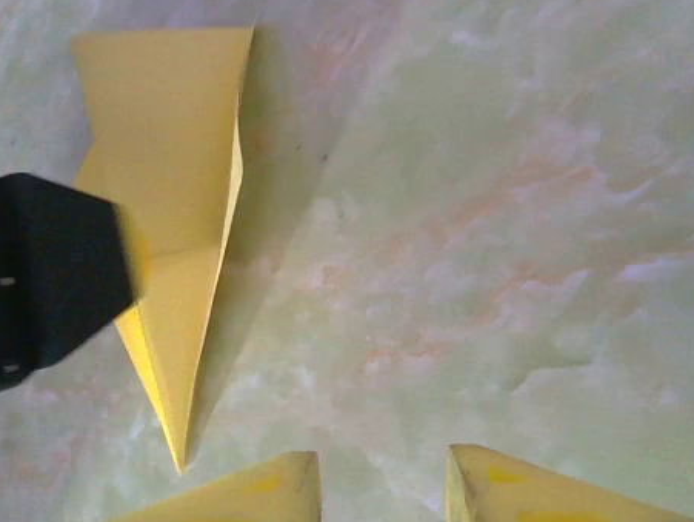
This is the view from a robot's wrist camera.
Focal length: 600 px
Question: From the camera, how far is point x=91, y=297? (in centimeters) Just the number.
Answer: 19.3

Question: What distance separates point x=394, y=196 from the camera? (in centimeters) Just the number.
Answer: 23.1

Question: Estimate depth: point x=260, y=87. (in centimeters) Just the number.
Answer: 28.5

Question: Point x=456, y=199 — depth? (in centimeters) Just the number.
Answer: 21.5

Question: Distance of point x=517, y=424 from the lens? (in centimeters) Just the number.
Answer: 19.0

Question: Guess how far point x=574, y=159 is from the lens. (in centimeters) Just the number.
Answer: 19.2

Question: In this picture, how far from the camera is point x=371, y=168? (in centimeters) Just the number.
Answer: 23.9

